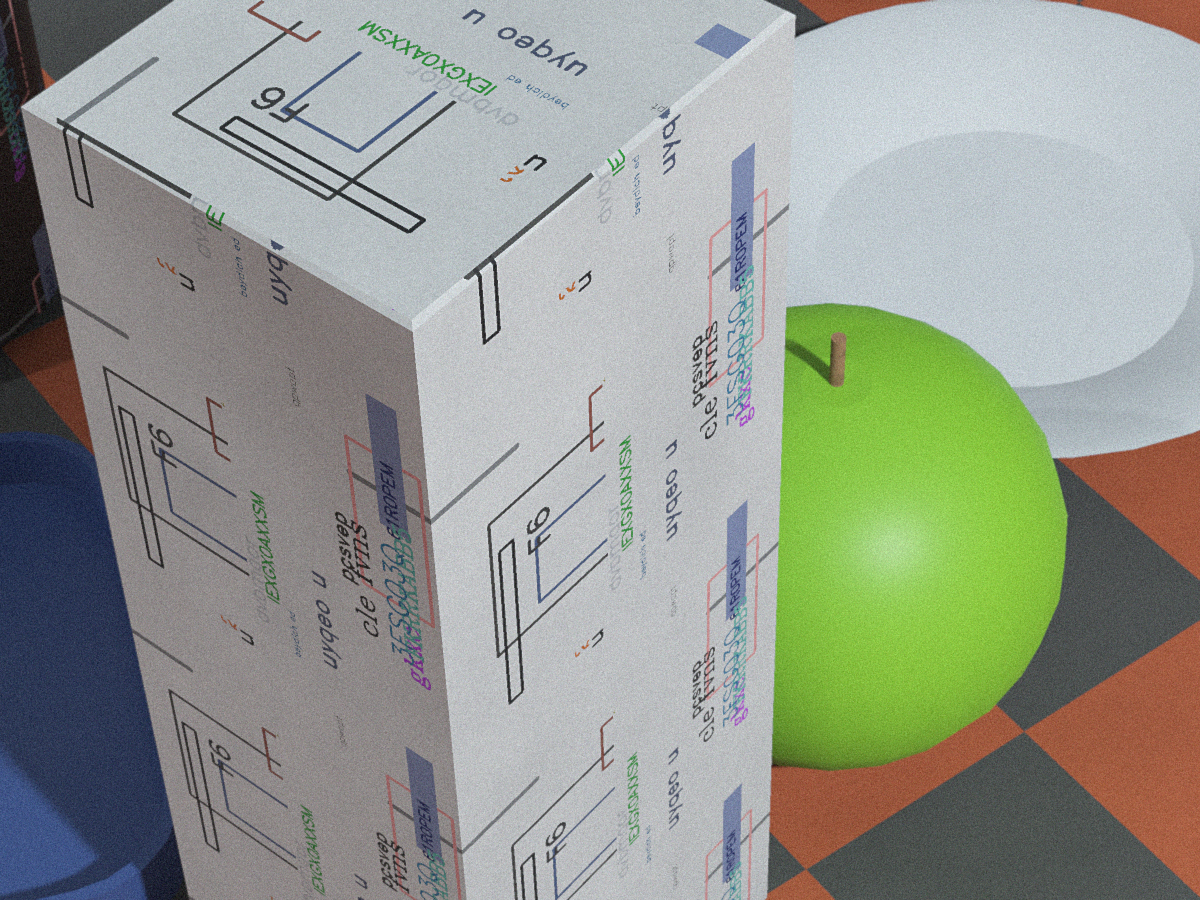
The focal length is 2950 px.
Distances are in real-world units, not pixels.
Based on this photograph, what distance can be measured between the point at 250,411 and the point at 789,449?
0.134 metres

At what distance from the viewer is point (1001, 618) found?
1.592 feet

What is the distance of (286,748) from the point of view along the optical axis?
42.0 cm

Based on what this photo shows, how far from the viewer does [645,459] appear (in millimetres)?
392

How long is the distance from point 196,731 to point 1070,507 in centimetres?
20.1

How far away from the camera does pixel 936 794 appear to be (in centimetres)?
52.1

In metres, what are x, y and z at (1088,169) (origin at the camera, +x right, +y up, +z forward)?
(0.104, 0.060, 0.629)

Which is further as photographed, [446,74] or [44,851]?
[44,851]

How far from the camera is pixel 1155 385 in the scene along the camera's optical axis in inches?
22.62

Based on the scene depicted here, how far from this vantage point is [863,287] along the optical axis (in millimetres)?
606

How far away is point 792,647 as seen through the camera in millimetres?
478

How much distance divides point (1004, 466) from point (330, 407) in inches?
6.53

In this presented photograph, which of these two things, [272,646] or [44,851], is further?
[44,851]

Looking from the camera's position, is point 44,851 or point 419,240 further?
point 44,851

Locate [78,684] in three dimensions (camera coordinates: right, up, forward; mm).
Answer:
(-95, -43, 539)

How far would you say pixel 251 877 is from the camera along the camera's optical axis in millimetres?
457

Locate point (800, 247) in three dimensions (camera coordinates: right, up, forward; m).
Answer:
(0.042, 0.042, 0.612)

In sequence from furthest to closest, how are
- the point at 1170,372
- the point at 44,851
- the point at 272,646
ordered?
the point at 1170,372
the point at 44,851
the point at 272,646

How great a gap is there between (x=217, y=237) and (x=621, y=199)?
4.8 centimetres

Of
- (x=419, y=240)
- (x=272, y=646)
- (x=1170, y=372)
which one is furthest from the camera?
(x=1170, y=372)

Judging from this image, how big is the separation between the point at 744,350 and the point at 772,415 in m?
0.020

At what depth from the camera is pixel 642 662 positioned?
42.1 centimetres

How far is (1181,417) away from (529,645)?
212 millimetres
